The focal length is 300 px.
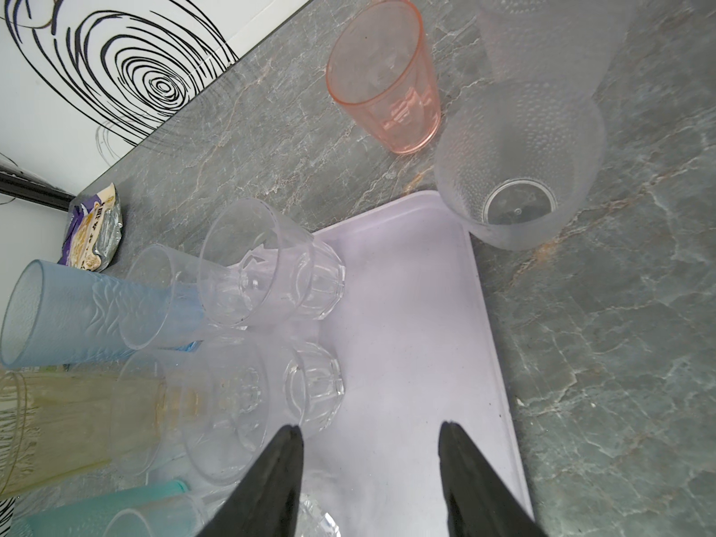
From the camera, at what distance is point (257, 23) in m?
0.444

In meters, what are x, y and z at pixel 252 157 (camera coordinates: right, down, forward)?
(-0.131, -0.129, 0.381)

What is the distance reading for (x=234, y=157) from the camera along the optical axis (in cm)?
40.0

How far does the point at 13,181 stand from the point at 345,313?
33.43 inches

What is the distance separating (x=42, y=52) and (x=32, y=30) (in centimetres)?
3.0

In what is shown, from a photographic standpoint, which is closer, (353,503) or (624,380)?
(624,380)

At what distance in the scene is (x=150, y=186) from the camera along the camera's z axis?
0.509 m

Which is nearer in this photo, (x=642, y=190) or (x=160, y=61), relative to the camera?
(x=642, y=190)

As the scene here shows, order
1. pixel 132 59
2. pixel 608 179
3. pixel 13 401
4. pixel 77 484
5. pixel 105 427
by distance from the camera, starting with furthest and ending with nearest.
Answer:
pixel 132 59
pixel 77 484
pixel 105 427
pixel 13 401
pixel 608 179

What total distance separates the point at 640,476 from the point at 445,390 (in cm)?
10.5

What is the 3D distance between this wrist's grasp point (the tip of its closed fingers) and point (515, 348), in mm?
137

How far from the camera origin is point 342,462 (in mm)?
236

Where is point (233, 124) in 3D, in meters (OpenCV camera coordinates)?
(-0.169, -0.183, 0.416)

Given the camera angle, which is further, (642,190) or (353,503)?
(353,503)

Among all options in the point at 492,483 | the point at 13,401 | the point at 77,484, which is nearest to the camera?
the point at 492,483

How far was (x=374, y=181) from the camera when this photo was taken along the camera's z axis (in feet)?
0.908

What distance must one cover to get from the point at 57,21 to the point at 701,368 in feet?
2.468

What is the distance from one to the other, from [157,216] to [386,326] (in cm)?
42.3

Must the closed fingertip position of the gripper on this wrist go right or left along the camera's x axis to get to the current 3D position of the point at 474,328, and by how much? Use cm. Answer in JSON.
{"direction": "right", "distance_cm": 7.6}

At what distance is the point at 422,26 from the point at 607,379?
222mm

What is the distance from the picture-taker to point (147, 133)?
601 millimetres

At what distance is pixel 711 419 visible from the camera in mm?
142

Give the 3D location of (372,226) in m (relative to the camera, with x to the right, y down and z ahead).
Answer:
(0.013, -0.034, 0.263)

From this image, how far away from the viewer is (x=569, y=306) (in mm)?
180

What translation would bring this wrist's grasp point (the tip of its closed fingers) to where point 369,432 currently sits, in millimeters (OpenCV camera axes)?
(5, 66, 134)

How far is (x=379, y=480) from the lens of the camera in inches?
8.61

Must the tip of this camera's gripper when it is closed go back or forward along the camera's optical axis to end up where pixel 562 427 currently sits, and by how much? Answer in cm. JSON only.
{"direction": "forward", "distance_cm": 7.5}
